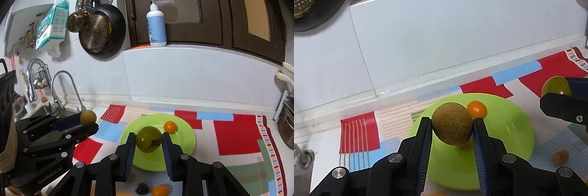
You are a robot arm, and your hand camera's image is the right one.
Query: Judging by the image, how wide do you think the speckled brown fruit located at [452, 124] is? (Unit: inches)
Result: 1.0 in
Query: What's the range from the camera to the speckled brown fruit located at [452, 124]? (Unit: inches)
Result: 4.3 in
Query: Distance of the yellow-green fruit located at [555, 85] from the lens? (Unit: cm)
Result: 13.6 cm
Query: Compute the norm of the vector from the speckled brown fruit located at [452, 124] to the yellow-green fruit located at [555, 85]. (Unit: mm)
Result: 89 mm
